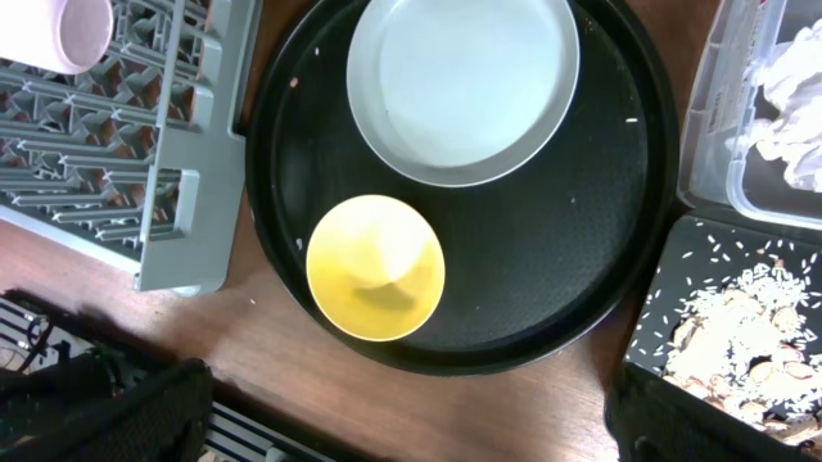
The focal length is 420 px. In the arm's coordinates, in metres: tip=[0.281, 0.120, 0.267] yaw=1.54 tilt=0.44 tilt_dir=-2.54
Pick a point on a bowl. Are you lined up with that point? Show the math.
Bowl: at (375, 262)
Where the gripper would land: (495, 247)
Error right in the picture ≈ -0.107 m
Error up in the picture ≈ -0.018 m
Picture right, in the arm's axes = (cos(yaw), sin(yaw)) = (cos(1.54), sin(1.54)) = (0.031, 1.000)
Picture up, in the arm's axes = (-sin(yaw), cos(yaw)) = (-1.000, 0.031)
Move = error right × picture right + error up × picture up = -0.107 × (0.031, 1.000) + (-0.018) × (-1.000, 0.031) = (0.015, -0.108) m
New position = tip + move = (0.281, 0.120) + (0.015, -0.108) = (0.296, 0.012) m
Length of the move = √(0.015² + (-0.108)²) = 0.109 m
Lined up (within 0.02 m)? 0.109 ≥ 0.02, so no
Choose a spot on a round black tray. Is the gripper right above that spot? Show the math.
Round black tray: at (549, 232)
Where the gripper would land: (495, 247)
Error right in the picture ≈ 0.044 m
Error up in the picture ≈ 0.013 m
Picture right, in the arm's axes = (cos(yaw), sin(yaw)) = (cos(1.54), sin(1.54)) = (0.031, 1.000)
Picture up, in the arm's axes = (-sin(yaw), cos(yaw)) = (-1.000, 0.031)
Move = error right × picture right + error up × picture up = 0.044 × (0.031, 1.000) + 0.013 × (-1.000, 0.031) = (-0.012, 0.044) m
New position = tip + move = (0.281, 0.120) + (-0.012, 0.044) = (0.269, 0.164) m
Length of the move = √((-0.012)² + 0.044²) = 0.046 m
Lined up (within 0.02 m)? 0.046 ≥ 0.02, so no
